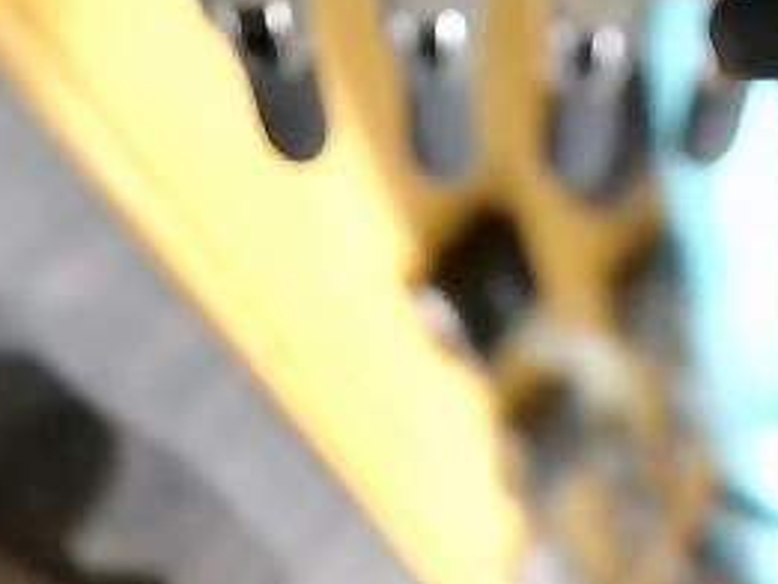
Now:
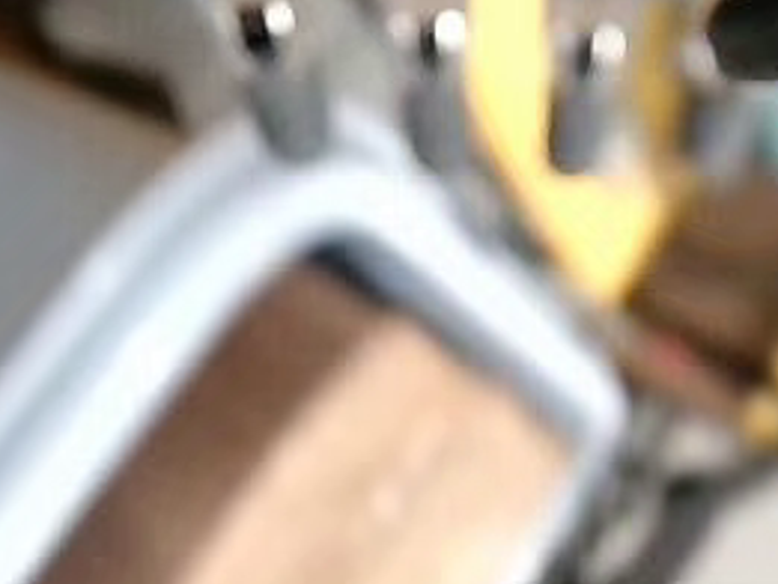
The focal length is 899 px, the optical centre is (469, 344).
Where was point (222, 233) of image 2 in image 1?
out of view
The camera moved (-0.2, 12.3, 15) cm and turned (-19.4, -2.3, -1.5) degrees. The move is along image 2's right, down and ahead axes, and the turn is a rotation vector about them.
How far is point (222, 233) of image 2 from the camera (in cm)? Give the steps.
Match in image 1: out of view, so can't triangulate
Depth ≈ 22.3 cm
